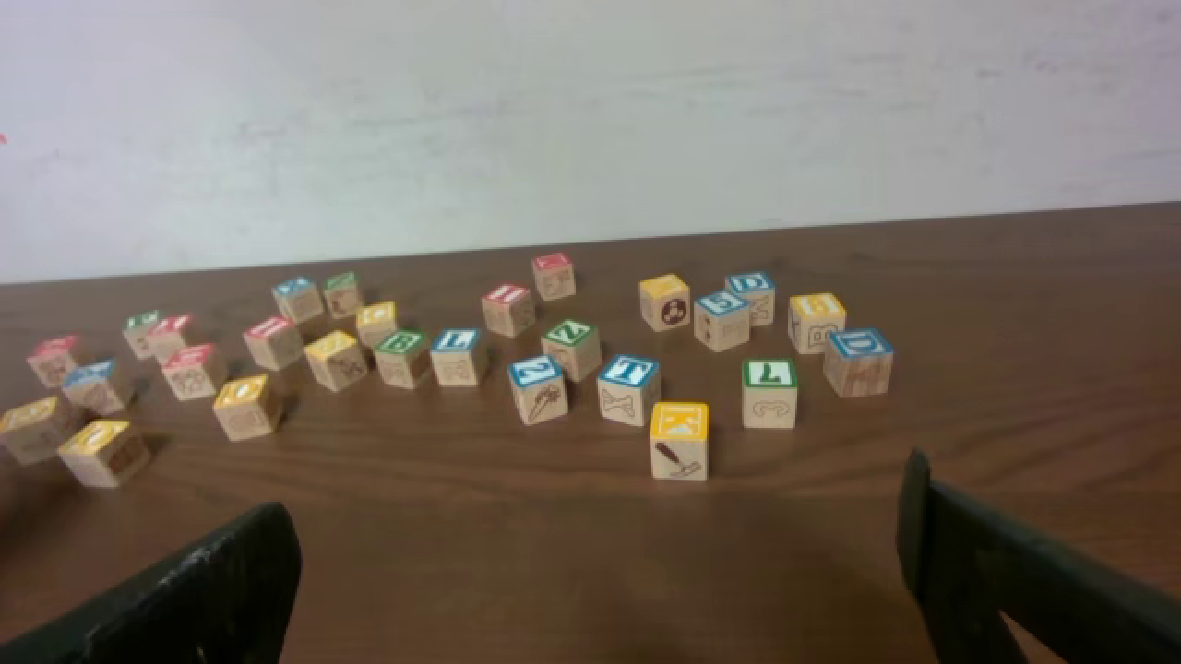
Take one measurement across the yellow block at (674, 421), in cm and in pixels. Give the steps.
True size ≈ 2.9 cm
Endpoints: (652, 421), (707, 421)
Size in the image = 707 - 652 = 55 px
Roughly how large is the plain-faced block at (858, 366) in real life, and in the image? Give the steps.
True size ≈ 4.0 cm
Endpoints: (858, 331), (858, 395)
Size in the image = 395 - 331 = 64 px
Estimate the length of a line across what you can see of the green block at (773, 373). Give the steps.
True size ≈ 2.8 cm
Endpoints: (744, 373), (794, 373)
Size in the image = 794 - 744 = 50 px
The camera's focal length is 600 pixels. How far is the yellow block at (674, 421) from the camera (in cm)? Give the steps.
Depth = focal length × true size / size in the image = 600 × 2.9 / 55 = 31.6 cm
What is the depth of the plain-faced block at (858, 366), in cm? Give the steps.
Depth = focal length × true size / size in the image = 600 × 4.0 / 64 = 37.5 cm
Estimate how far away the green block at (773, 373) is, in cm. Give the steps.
Depth = focal length × true size / size in the image = 600 × 2.8 / 50 = 33.6 cm
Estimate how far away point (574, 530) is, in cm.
30.7
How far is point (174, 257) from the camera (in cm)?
68.7
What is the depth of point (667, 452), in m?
0.319
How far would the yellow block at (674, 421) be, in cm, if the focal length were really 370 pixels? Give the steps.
Depth = focal length × true size / size in the image = 370 × 2.9 / 55 = 19.5 cm
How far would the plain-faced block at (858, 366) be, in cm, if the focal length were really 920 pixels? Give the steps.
Depth = focal length × true size / size in the image = 920 × 4.0 / 64 = 57.5 cm
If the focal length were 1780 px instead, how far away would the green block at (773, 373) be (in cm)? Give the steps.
Depth = focal length × true size / size in the image = 1780 × 2.8 / 50 = 99.7 cm
